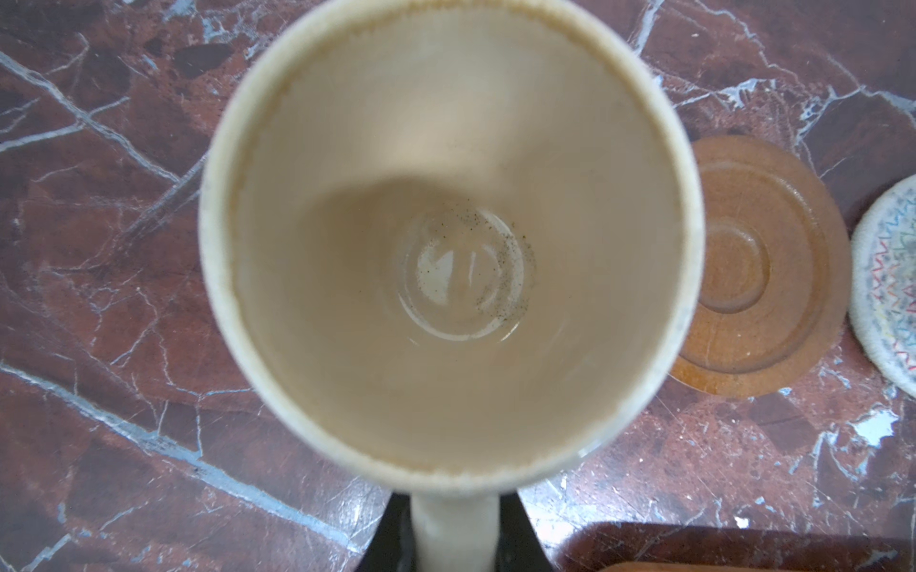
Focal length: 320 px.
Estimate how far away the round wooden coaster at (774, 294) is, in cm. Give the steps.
Real size ~ 10.6 cm
Edges: (754, 395), (778, 147)
Apparent size = sqrt((778 - 754)**2 + (395 - 147)**2) = 249 px
Depth = focal length * real size / apparent size = 320 * 10.6 / 249 = 13.6 cm
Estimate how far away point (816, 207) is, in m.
0.147
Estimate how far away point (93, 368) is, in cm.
14.7
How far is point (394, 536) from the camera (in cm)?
6.3
